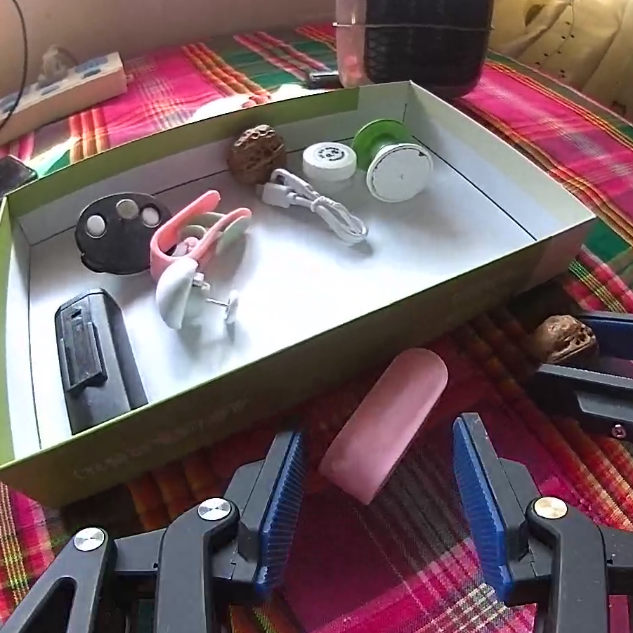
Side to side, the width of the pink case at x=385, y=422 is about 18 mm.
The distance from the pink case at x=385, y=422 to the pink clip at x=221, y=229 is 106 mm.
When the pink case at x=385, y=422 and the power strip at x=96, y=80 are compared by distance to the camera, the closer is the pink case.
